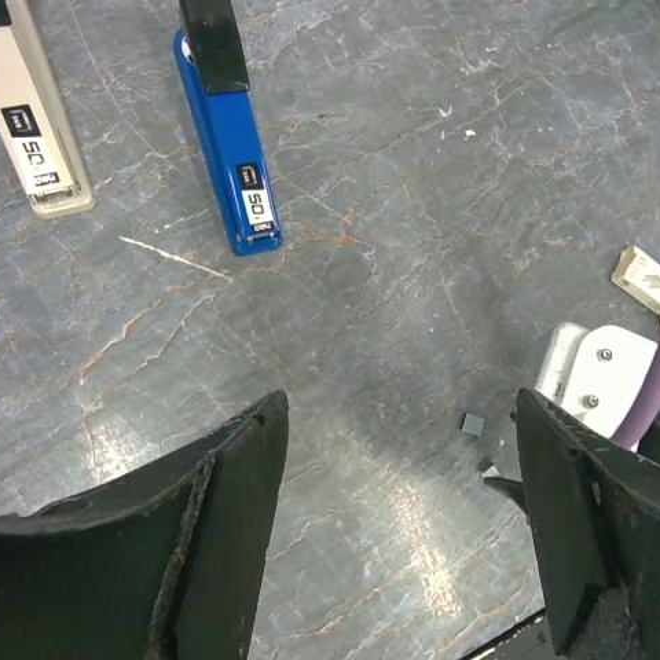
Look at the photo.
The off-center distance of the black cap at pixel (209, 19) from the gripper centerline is 10.6 cm left.
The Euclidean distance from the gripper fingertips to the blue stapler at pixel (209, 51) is 25.1 cm.
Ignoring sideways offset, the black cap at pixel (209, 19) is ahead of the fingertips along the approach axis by 23.9 cm.
